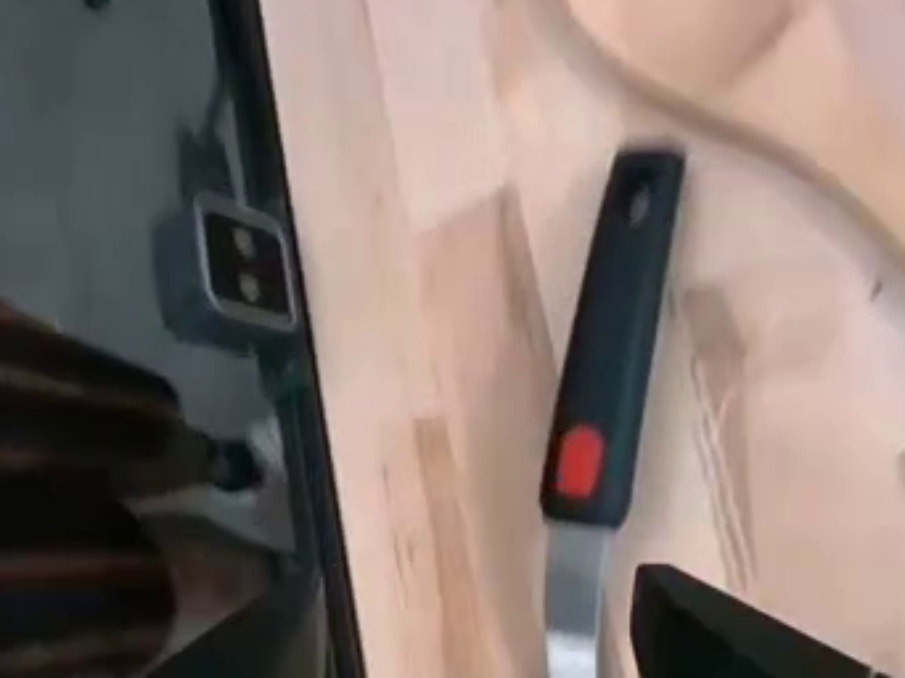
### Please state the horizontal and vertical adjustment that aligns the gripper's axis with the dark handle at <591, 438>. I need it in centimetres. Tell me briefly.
The gripper should go 4.0 centimetres right and 2.5 centimetres down.

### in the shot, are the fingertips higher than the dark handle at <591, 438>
No.

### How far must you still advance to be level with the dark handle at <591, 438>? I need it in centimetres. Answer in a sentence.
The dark handle at <591, 438> lies ahead of the gripper tips, along the gripper axis, by 13.2 centimetres.

